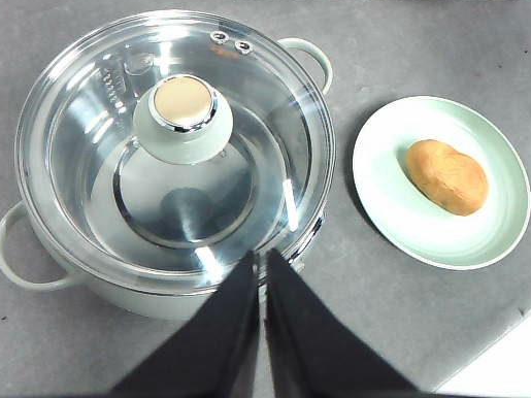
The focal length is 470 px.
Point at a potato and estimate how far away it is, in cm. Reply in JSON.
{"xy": [452, 178], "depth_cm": 50.0}
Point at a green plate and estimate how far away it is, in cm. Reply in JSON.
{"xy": [442, 238], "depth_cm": 51.8}
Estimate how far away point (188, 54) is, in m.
0.414
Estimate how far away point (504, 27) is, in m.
0.669
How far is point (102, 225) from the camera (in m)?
0.424
